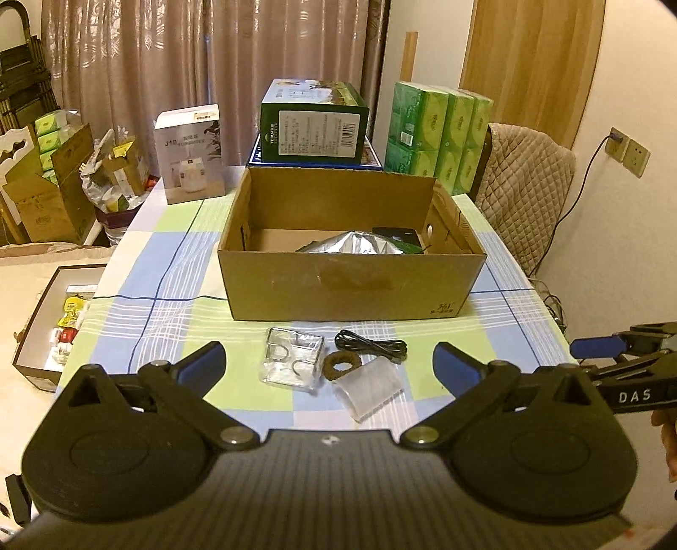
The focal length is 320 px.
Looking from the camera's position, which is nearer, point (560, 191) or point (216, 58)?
point (560, 191)

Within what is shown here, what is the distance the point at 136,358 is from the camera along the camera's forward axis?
35.0cm

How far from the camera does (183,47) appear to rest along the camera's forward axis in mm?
945

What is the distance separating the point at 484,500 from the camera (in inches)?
1.62

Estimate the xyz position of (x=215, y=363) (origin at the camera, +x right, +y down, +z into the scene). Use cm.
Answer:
(-4.8, 3.8, 12.0)

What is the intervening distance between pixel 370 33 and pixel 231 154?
85.2cm

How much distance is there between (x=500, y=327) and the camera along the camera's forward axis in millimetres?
452

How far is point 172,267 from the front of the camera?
0.479 m

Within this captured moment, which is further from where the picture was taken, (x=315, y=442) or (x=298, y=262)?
(x=298, y=262)

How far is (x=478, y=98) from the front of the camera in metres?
0.580

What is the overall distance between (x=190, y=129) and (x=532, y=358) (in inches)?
27.77

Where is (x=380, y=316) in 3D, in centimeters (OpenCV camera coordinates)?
(6.5, 6.2, 43.2)

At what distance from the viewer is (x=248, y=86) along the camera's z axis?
3.829 feet

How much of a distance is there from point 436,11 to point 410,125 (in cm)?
51.6

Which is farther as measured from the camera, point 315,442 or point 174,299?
point 174,299

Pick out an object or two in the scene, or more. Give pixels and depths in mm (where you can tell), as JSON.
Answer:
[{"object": "frosted plastic pack", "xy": [368, 387], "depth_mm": 354}, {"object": "white humidifier box", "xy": [193, 157], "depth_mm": 547}, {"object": "green carton", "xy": [313, 127], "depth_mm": 534}, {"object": "black cable", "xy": [372, 346]}, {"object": "silver foil bag", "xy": [351, 244]}, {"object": "clear plastic case", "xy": [292, 360]}]

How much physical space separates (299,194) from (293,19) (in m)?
1.042

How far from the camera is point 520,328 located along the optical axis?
0.455 meters
